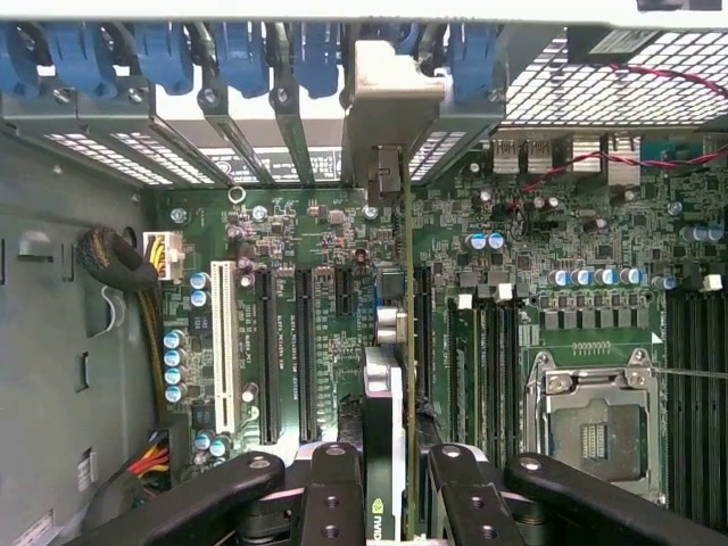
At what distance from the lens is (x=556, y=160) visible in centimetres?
23.1

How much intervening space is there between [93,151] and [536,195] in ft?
0.68

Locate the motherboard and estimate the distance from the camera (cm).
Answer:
(286,228), 23.6 cm

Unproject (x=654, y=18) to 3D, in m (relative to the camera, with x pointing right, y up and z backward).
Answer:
(0.061, 0.054, -0.093)

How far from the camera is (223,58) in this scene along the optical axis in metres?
0.11

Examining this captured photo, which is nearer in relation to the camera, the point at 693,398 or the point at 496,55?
the point at 496,55

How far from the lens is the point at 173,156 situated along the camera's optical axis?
0.17m

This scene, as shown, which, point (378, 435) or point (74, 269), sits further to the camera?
point (74, 269)

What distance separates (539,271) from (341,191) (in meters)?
0.12

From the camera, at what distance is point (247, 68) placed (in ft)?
0.38

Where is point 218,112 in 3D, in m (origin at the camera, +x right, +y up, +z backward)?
(-0.041, 0.048, -0.128)

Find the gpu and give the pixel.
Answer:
(383, 393)

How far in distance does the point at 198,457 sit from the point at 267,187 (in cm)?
14.2

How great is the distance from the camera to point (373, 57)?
0.12 meters

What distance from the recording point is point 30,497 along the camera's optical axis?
0.14 meters

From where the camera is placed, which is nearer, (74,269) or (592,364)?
(74,269)

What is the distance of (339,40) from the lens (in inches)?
4.68

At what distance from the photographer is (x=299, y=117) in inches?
5.20
